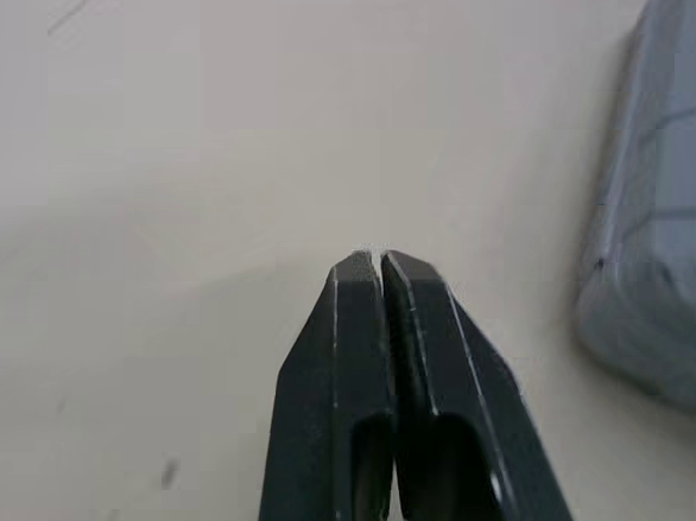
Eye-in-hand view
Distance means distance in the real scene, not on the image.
Question: How far from pixel x=570, y=355 is pixel x=577, y=138?
Answer: ~0.080m

Question: How far from pixel x=412, y=281 is pixel x=491, y=380?
Answer: ~0.020m

Question: How far from pixel x=459, y=348 is pixel x=501, y=232?
Answer: ~0.082m

Question: i need the depth for pixel x=459, y=348
Answer: ~0.064m

Question: Quick one: pixel x=412, y=281 nearer the lens than pixel x=570, y=355? Write 1 for yes and 0 for no.
Answer: 1

Question: Which one's further back, pixel x=577, y=138 or pixel x=491, y=380?
Answer: pixel x=577, y=138

Question: How far away from the viewer does pixel x=541, y=290 sit?
Answer: ~0.128m

